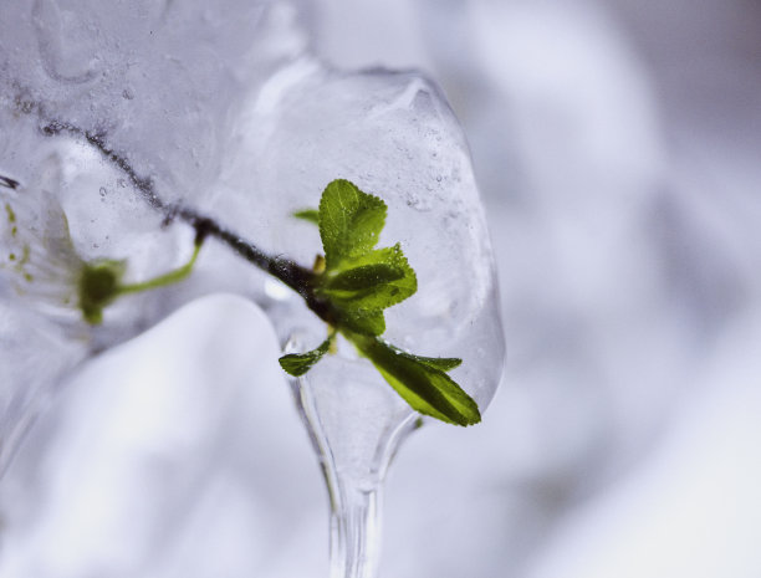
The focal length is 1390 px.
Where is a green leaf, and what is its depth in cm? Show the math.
Position in the image: (420, 382)
Edge pixels: (345, 332), (478, 422)
Size in pixels = √((478 − 345)² + (422 − 332)²) = 161 px
Physical size ≈ 1.6 cm
Depth = focal length × physical size ÷ size in pixels = 1390 × 1.6 ÷ 161 = 13.8 cm
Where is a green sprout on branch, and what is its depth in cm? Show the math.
Position in the image: (367, 301)
Edge pixels: (322, 194), (442, 420)
Size in pixels = √((442 − 322)² + (420 − 194)²) = 256 px
Physical size ≈ 2.6 cm
Depth = focal length × physical size ÷ size in pixels = 1390 × 2.6 ÷ 256 = 14.1 cm
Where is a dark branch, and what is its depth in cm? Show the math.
Position in the image: (203, 223)
Edge pixels: (49, 123), (330, 312)
Size in pixels = √((330 − 49)² + (312 − 123)²) = 339 px
Physical size ≈ 3.6 cm
Depth = focal length × physical size ÷ size in pixels = 1390 × 3.6 ÷ 339 = 14.8 cm
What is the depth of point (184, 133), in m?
0.147
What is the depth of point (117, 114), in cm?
14.3
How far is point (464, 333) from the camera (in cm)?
14.7
